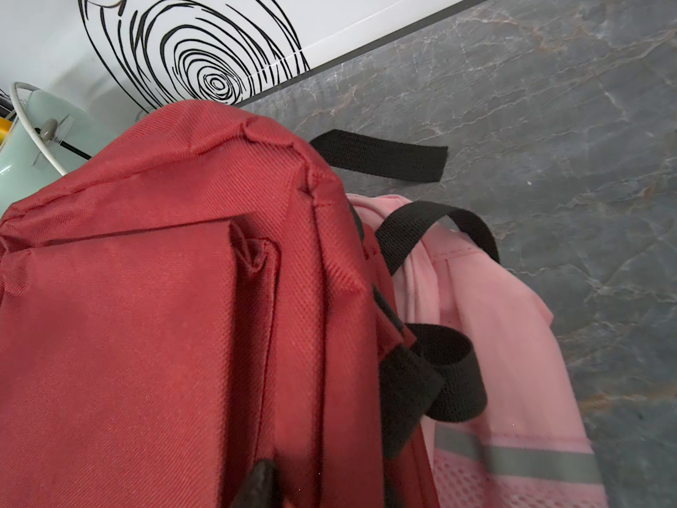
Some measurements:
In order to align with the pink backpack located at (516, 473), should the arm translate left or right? The answer is right.
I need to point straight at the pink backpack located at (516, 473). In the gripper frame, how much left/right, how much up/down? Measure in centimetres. Go 7.6 centimetres to the right and 4.3 centimetres down.
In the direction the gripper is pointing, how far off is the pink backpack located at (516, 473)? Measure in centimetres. Something like 1.7 centimetres.
